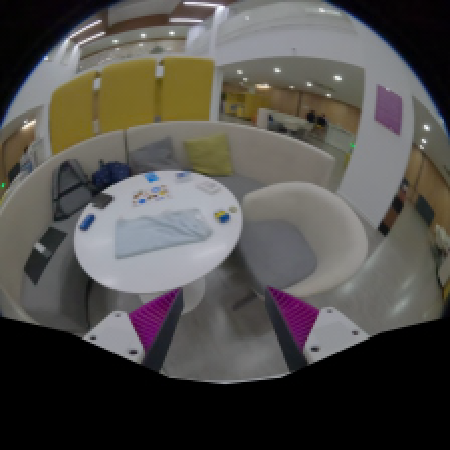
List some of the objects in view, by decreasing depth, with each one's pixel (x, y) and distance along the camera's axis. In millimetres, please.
- curved beige sofa: [262, 115]; 5639 mm
- yellow pillow: [207, 155]; 1527 mm
- gray pillow: [157, 155]; 1403 mm
- dark blue bag: [109, 173]; 1228 mm
- sticker sheet: [159, 191]; 877 mm
- white armchair: [336, 236]; 824 mm
- black wallet: [101, 199]; 748 mm
- yellow and blue cube: [221, 217]; 736 mm
- light blue cloth: [137, 236]; 625 mm

